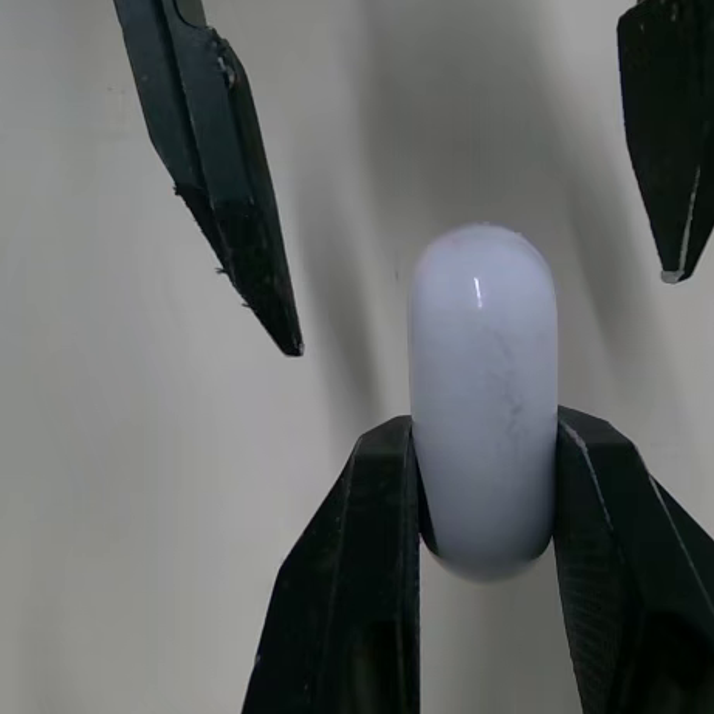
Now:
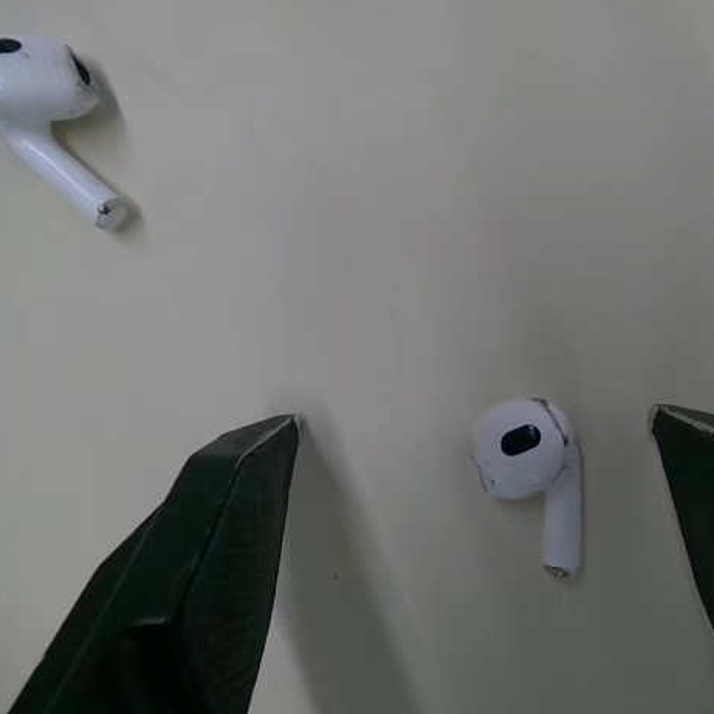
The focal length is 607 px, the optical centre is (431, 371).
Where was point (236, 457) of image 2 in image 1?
on the gripper
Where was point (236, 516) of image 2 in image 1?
on the gripper
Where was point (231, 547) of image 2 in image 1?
on the gripper
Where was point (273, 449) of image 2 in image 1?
on the gripper
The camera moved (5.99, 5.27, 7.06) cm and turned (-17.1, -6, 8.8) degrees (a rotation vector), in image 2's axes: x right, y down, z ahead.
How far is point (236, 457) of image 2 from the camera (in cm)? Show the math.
Match in image 1: it moves with the camera, so can't triangulate
Estimated depth ≈ 7.6 cm
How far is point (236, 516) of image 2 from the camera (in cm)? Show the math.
Match in image 1: it moves with the camera, so can't triangulate
Estimated depth ≈ 7.1 cm
